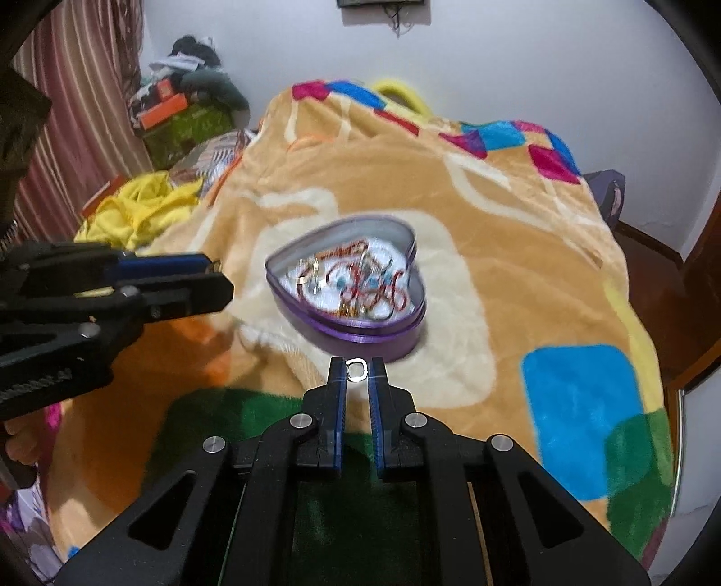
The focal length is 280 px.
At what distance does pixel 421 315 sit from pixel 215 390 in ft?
0.406

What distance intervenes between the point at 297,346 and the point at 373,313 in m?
0.047

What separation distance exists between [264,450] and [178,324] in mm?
141

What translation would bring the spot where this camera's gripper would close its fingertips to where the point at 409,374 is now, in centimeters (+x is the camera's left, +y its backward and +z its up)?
(-3.0, -1.5, -0.4)

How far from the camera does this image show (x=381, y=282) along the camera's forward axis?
0.555 ft

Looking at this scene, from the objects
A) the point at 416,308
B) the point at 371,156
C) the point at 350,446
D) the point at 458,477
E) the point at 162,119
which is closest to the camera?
the point at 458,477

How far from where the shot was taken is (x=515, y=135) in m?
0.463

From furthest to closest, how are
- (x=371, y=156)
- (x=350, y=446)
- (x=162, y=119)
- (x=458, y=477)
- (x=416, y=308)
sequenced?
(x=162, y=119) → (x=371, y=156) → (x=416, y=308) → (x=350, y=446) → (x=458, y=477)

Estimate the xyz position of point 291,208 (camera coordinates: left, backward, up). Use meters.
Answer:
(0.058, -0.255, 0.087)

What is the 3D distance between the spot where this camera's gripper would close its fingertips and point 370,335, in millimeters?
21

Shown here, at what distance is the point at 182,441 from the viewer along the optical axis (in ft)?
0.382

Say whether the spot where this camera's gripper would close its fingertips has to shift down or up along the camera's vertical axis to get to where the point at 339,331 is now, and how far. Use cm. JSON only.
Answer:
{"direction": "up", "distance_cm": 2.0}

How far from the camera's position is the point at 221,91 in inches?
45.36

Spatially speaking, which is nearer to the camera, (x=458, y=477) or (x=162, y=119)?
(x=458, y=477)

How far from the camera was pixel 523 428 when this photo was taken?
0.110 metres

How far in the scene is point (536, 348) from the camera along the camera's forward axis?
0.141m

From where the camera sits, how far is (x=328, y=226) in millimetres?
193

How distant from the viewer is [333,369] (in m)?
0.108

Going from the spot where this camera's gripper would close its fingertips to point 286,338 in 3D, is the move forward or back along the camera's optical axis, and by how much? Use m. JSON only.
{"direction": "forward", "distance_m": 0.032}

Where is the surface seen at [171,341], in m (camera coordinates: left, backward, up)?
(0.119, -0.155, -0.028)

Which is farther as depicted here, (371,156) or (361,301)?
(371,156)

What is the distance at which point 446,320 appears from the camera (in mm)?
165

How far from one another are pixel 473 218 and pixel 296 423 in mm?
213

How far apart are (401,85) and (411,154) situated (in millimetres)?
1163

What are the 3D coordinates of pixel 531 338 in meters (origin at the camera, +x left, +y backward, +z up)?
(-0.112, -0.146, -0.025)

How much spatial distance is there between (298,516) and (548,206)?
0.521 metres
